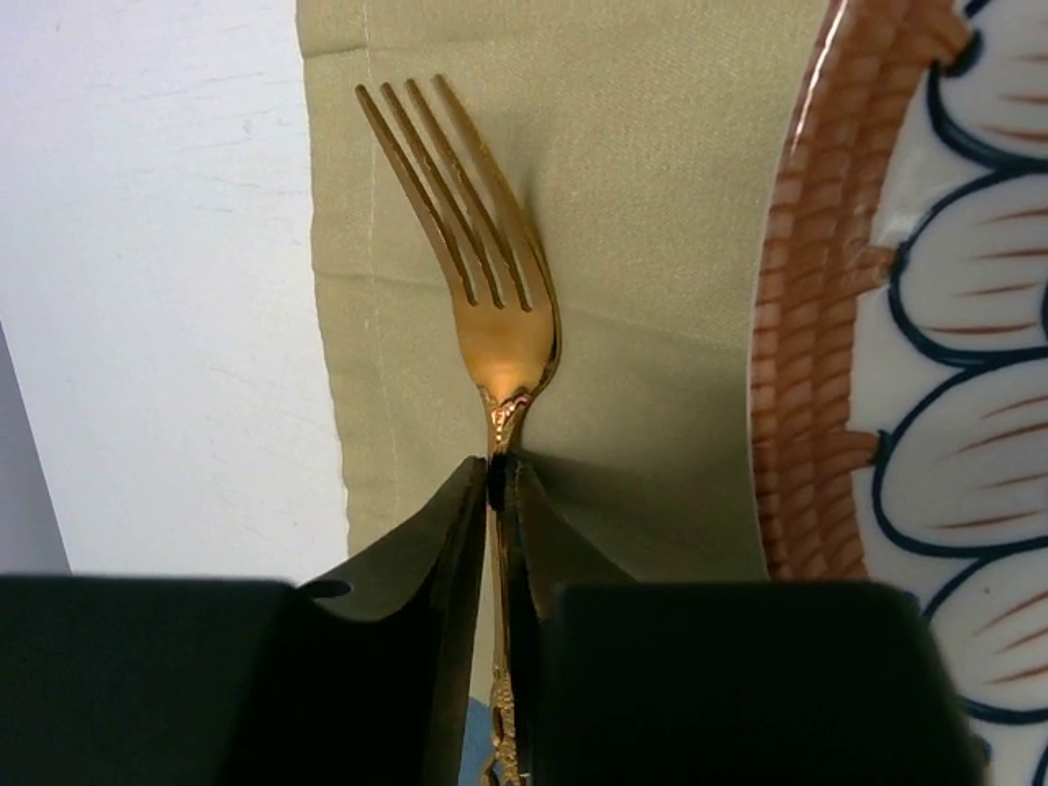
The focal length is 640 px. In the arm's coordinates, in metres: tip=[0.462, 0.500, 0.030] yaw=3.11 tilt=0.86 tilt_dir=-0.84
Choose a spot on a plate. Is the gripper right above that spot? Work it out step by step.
Plate: at (917, 408)
Spot straight below the gripper: (497, 474)
Offset right in the picture ≈ 0.083 m
Offset up in the picture ≈ 0.038 m
Picture right, in the arm's axes = (cos(yaw), sin(yaw)) = (cos(3.11), sin(3.11)) = (-1.000, 0.032)
Picture up, in the arm's axes = (-sin(yaw), cos(yaw)) = (-0.032, -1.000)
Move = offset right * picture right + offset up * picture up = 0.083 * (-1.000, 0.032) + 0.038 * (-0.032, -1.000) = (-0.084, -0.035) m
New position = tip + move = (0.462, 0.500) + (-0.084, -0.035) = (0.378, 0.465) m
Distance to move = sqrt((-0.084)^2 + (-0.035)^2) = 0.091 m
Lined up (within 0.02 m)? 0.091 >= 0.02, so no
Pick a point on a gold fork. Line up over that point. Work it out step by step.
Gold fork: at (493, 311)
Spot straight below the gripper: (497, 474)
Offset right in the picture ≈ 0.004 m
Offset up in the picture ≈ 0.038 m
Picture right, in the arm's axes = (cos(yaw), sin(yaw)) = (cos(3.11), sin(3.11)) = (-1.000, 0.032)
Picture up, in the arm's axes = (-sin(yaw), cos(yaw)) = (-0.032, -1.000)
Move = offset right * picture right + offset up * picture up = 0.004 * (-1.000, 0.032) + 0.038 * (-0.032, -1.000) = (-0.005, -0.038) m
New position = tip + move = (0.462, 0.500) + (-0.005, -0.038) = (0.457, 0.462) m
Distance to move = sqrt((-0.005)^2 + (-0.038)^2) = 0.038 m
Already lined up (within 0.02 m)? 0.038 >= 0.02, so no
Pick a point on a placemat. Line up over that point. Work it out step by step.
Placemat: at (655, 246)
Spot straight below the gripper: (497, 474)
Offset right in the picture ≈ 0.038 m
Offset up in the picture ≈ 0.053 m
Picture right, in the arm's axes = (cos(yaw), sin(yaw)) = (cos(3.11), sin(3.11)) = (-1.000, 0.032)
Picture up, in the arm's axes = (-sin(yaw), cos(yaw)) = (-0.032, -1.000)
Move = offset right * picture right + offset up * picture up = 0.038 * (-1.000, 0.032) + 0.053 * (-0.032, -1.000) = (-0.040, -0.052) m
New position = tip + move = (0.462, 0.500) + (-0.040, -0.052) = (0.422, 0.448) m
Distance to move = sqrt((-0.040)^2 + (-0.052)^2) = 0.066 m
Already lined up (within 0.02 m)? 0.066 >= 0.02, so no
